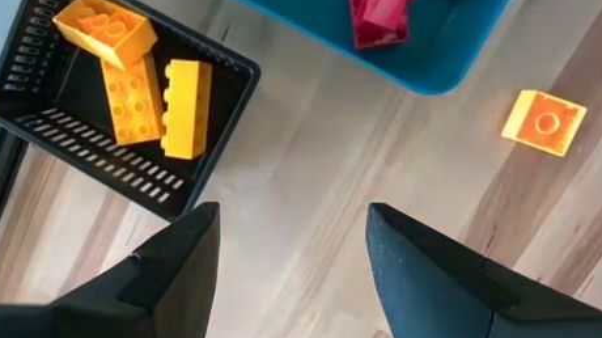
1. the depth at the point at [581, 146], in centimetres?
29.7
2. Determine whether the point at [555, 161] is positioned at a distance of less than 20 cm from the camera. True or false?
false
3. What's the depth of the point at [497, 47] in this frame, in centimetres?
28.9
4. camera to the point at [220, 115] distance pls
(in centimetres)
30.2
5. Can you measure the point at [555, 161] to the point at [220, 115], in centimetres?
23.1
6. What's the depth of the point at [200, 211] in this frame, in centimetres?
9.9
